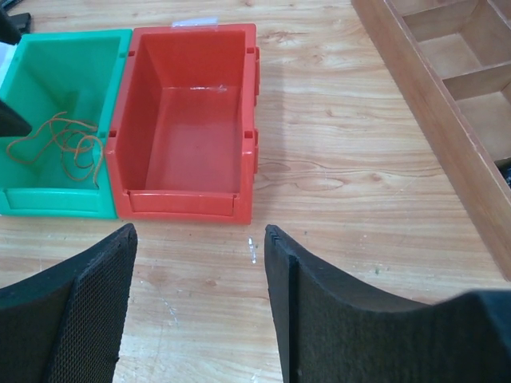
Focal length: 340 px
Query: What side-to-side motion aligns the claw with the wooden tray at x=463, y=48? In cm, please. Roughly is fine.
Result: Close to 27 cm to the right.
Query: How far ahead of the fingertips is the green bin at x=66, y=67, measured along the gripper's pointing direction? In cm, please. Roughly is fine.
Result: That'd be 26 cm.
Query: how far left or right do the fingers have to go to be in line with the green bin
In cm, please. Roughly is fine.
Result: That's 16 cm to the left.
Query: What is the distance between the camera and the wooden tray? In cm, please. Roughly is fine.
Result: Around 37 cm.
